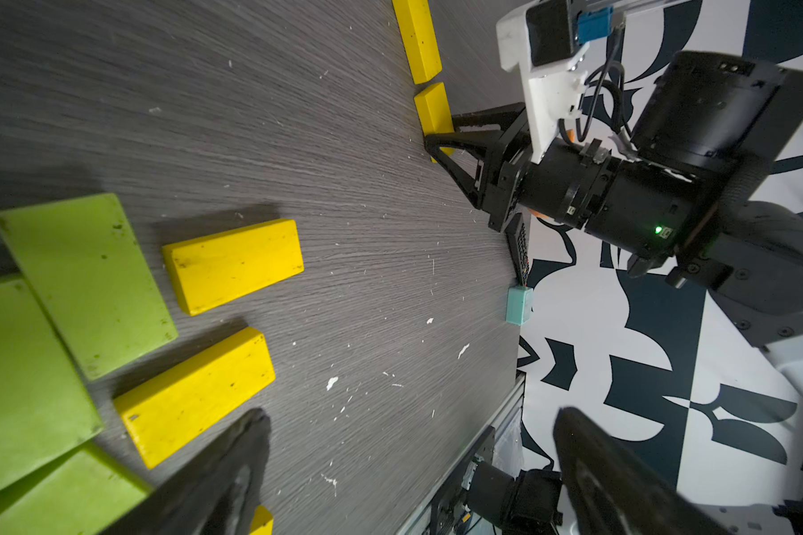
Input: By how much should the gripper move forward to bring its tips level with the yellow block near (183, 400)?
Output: approx. 31 mm
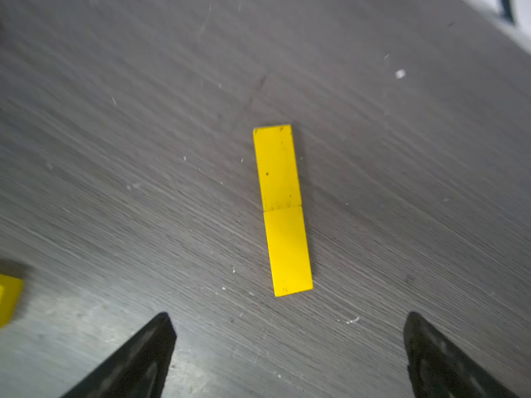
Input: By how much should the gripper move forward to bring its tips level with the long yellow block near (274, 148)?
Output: approx. 112 mm
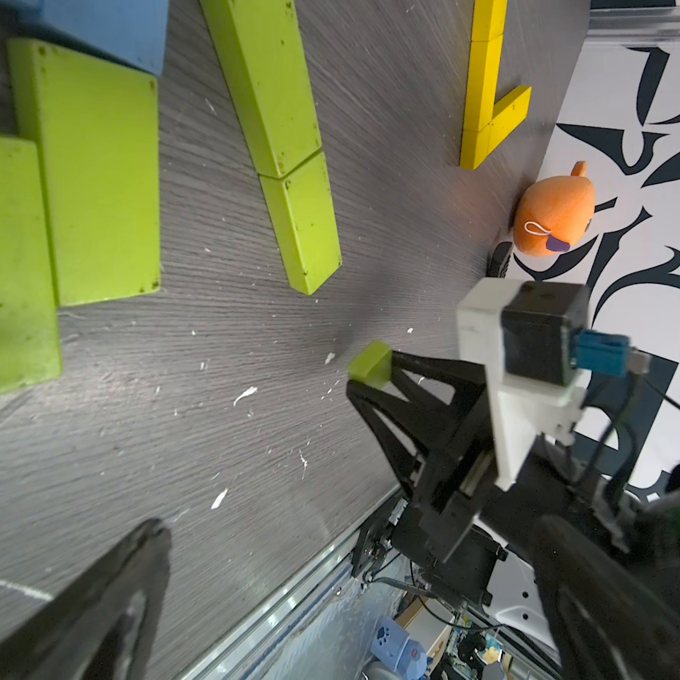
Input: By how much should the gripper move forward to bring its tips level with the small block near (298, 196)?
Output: approx. 111 mm
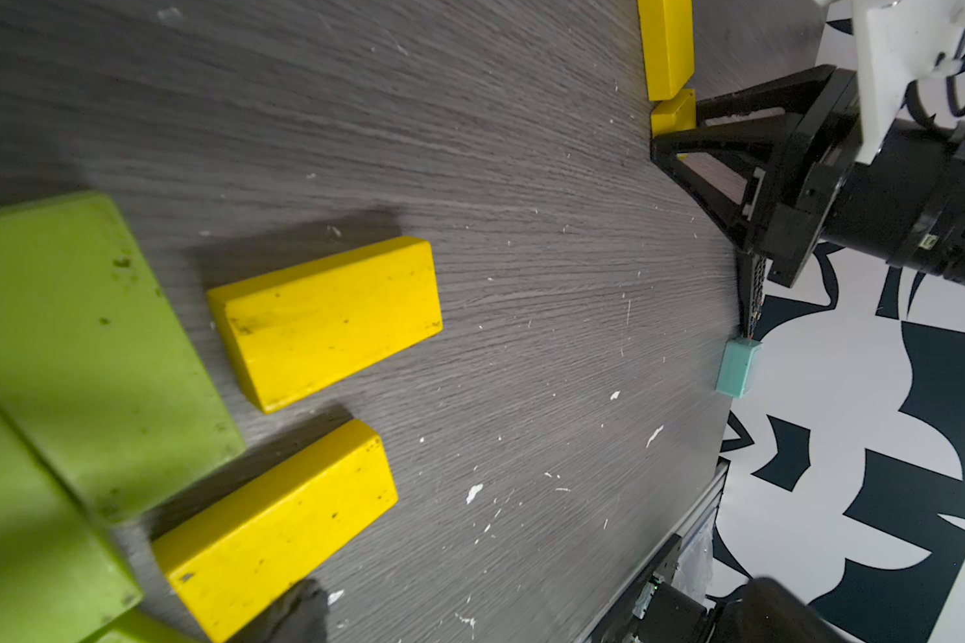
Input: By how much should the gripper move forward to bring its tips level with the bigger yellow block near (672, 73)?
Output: approx. 209 mm
